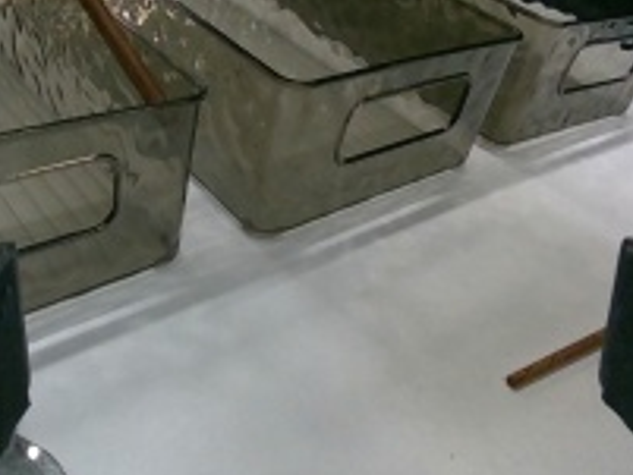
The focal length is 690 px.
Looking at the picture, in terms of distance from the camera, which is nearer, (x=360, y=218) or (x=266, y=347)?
(x=266, y=347)

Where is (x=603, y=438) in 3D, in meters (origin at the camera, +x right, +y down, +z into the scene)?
(0.102, 0.072, 0.254)

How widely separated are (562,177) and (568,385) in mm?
162

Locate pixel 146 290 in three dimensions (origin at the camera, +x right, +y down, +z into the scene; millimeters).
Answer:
(-66, 21, 258)

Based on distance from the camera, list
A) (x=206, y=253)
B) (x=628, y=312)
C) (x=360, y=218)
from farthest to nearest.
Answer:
(x=360, y=218), (x=206, y=253), (x=628, y=312)

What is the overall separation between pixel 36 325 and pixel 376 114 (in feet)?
0.736

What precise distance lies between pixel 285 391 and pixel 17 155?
11.7 cm

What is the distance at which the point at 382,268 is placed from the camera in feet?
0.987

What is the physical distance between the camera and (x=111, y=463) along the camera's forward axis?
0.201m

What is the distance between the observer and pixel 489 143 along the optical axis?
0.410m

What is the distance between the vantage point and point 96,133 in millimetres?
204

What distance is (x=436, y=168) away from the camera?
359mm

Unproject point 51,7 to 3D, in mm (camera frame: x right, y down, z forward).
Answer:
(-120, -104, 297)

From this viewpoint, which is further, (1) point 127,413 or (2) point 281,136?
(2) point 281,136

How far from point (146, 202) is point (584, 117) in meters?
0.313

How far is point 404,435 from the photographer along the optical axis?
234 millimetres

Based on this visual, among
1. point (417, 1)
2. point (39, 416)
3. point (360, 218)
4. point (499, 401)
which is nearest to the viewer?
point (39, 416)

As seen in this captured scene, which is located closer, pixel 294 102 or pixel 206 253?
pixel 294 102

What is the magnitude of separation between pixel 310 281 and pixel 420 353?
5.3 cm

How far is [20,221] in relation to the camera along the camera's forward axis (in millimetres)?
266

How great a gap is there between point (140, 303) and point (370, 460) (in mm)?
100

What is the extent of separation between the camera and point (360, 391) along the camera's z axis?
244 millimetres

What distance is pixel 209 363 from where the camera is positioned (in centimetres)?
23.8
